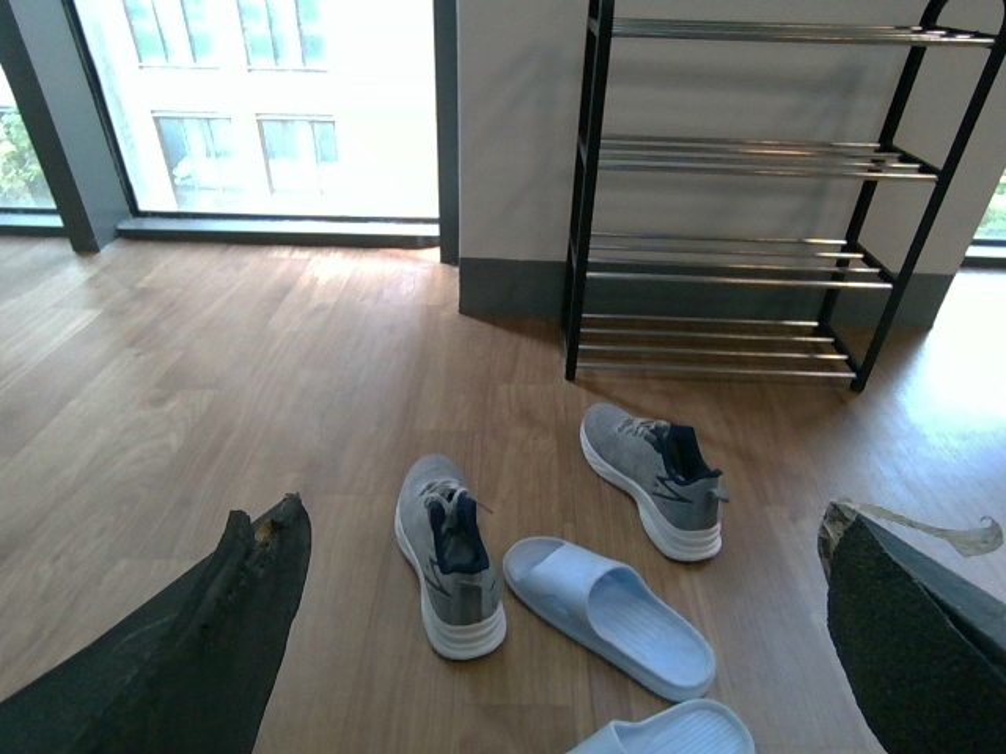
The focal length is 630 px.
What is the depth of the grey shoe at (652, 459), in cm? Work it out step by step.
Actual size ~ 22.9 cm
Opposite edges: (607, 404), (721, 544)
Size in pixels = sqrt((721 - 607)**2 + (544 - 404)**2) = 181 px
Distance = focal length * actual size / size in pixels = 630 * 22.9 / 181 = 79.7 cm
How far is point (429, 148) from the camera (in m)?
1.70
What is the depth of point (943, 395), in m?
1.01
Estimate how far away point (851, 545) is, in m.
0.09
